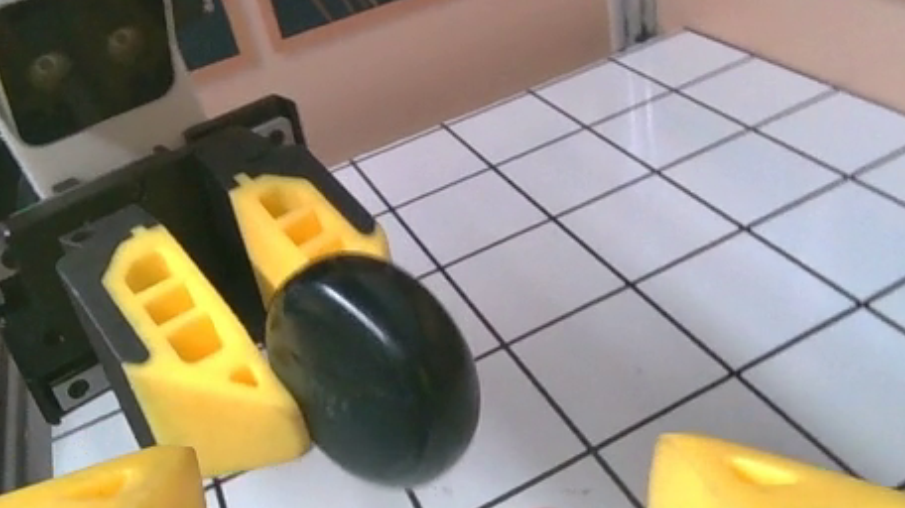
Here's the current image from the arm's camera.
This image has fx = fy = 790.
Operator: What's the sideways correction so the jaws line up with the tile at column 892, row 407? Answer in a sentence.
Robot: The lateral offset of the tile at column 892, row 407 from the gripper fingertips is 0.261 meters right.
Operator: In the approach direction, what's the distance between the fingertips and the tile at column 892, row 407? Answer in a sentence.
Robot: The approach depth from the fingertips to the tile at column 892, row 407 is about 0.258 meters.
